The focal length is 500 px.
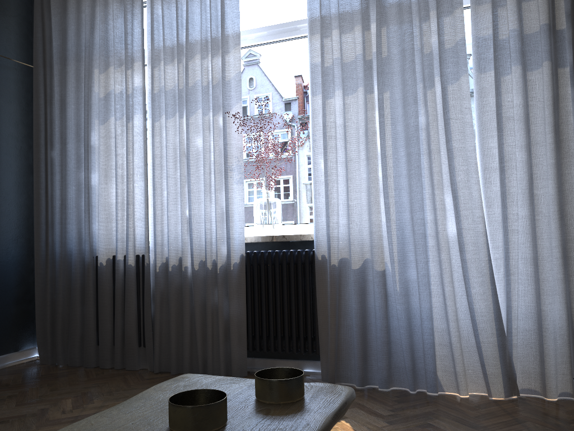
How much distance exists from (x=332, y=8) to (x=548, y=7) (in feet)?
3.65

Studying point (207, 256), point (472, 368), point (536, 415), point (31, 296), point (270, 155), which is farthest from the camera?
point (31, 296)

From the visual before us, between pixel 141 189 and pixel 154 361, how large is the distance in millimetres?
1099

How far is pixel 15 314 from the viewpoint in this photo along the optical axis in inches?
140

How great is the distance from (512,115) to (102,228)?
2.55m

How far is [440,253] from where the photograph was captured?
2.51 m

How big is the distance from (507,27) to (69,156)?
2.84 meters

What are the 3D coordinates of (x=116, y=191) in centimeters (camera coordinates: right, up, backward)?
(-112, 21, -329)

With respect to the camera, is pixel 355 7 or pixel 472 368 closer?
pixel 472 368

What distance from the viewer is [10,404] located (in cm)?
255

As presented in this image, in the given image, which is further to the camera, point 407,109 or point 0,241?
point 0,241

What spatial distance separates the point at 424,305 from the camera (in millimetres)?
2534

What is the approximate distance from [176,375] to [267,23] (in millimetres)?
2382

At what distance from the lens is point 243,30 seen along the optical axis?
11.2 ft

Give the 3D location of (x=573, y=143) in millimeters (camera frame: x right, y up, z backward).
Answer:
(1360, 377, -2362)

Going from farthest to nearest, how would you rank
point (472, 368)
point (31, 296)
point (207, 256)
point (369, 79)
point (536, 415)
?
point (31, 296)
point (207, 256)
point (369, 79)
point (472, 368)
point (536, 415)

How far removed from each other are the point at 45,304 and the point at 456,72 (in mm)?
3001

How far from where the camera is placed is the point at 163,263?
10.3ft

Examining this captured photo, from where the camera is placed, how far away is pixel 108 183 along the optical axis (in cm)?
333

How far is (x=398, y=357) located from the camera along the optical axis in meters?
2.63

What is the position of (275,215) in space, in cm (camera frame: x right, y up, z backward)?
(-7, 5, -310)

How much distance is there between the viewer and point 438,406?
231 centimetres
